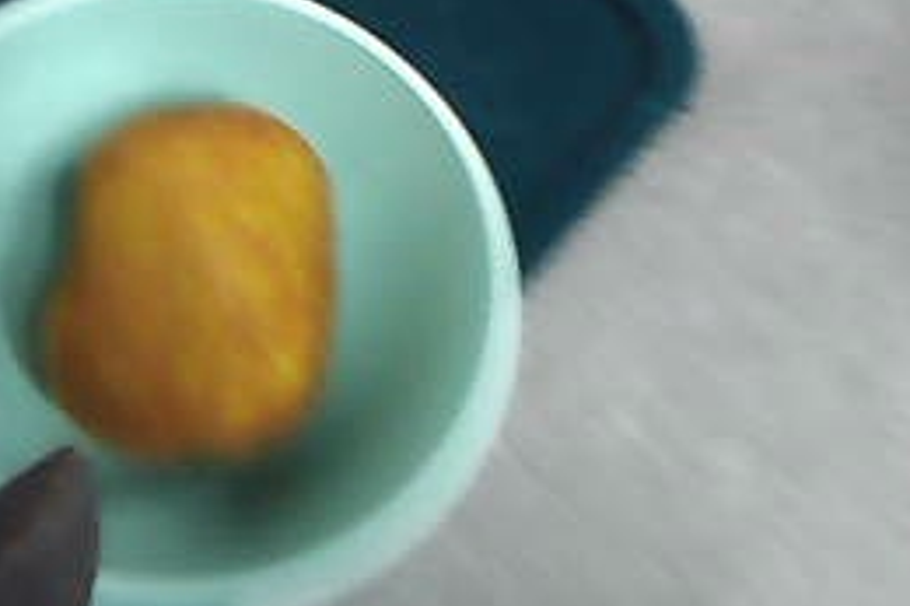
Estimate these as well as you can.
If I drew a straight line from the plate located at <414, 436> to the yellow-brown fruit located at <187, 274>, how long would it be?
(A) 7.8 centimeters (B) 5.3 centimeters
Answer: (B)
